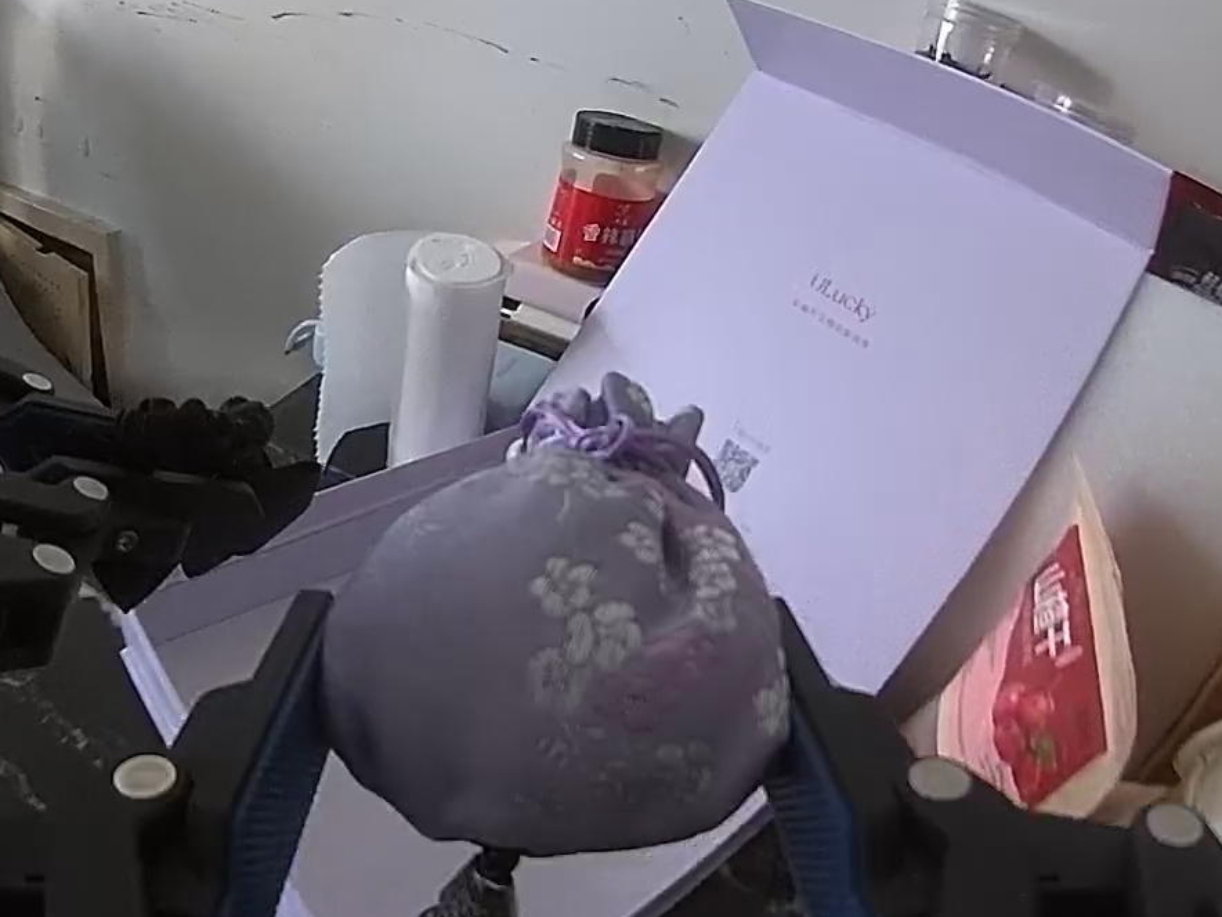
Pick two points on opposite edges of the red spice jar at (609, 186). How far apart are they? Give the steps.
True span: about 11.2 cm
Endpoints: (589, 278), (625, 116)
Apparent span = sqrt((625 - 589)^2 + (278 - 116)^2) = 166 px
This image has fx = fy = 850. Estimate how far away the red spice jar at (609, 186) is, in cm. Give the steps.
Depth = focal length * true span / apparent span = 850 * 11.2 / 166 = 57.3 cm
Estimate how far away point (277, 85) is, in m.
0.705
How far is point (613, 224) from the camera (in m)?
0.557
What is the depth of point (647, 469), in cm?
12.1
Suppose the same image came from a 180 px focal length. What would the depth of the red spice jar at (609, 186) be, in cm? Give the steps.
Depth = focal length * true span / apparent span = 180 * 11.2 / 166 = 12.1 cm
